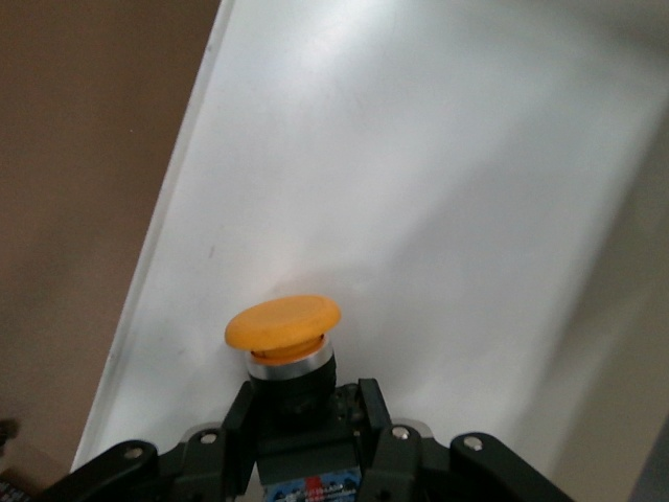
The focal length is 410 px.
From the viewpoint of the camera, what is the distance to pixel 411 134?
156 millimetres

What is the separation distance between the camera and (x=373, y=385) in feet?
0.496

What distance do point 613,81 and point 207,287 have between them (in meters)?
0.180

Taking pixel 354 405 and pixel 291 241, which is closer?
pixel 354 405

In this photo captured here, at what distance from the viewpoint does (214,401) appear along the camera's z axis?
0.557ft

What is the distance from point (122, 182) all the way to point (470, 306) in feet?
1.044

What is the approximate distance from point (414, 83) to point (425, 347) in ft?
0.350

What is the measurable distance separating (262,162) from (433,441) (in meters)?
0.112

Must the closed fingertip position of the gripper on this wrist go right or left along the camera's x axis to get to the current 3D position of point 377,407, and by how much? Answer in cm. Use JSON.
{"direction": "right", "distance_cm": 2.4}

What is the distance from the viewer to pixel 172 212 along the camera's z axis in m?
0.153

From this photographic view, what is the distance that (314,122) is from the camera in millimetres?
153

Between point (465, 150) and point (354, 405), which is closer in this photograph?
point (354, 405)

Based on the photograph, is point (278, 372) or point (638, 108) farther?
point (638, 108)

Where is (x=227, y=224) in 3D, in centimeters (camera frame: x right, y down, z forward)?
(-4.2, -1.1, 15.7)

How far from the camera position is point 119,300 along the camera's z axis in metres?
0.371

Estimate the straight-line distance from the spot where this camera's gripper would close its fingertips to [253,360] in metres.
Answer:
0.043

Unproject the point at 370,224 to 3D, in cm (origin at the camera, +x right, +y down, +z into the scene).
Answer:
(1.3, -1.1, 16.1)

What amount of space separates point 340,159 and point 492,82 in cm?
6.6

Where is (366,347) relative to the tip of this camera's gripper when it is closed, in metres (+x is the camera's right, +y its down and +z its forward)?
(0.023, -0.020, 0.006)

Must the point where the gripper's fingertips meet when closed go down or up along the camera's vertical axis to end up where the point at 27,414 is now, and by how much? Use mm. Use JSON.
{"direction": "down", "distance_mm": 96}

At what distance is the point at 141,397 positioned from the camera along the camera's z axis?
167mm

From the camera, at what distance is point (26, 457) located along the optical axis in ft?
1.285

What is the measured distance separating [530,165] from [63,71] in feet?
1.223

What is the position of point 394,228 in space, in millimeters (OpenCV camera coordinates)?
(23, -10, 162)

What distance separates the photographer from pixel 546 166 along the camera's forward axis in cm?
16.2
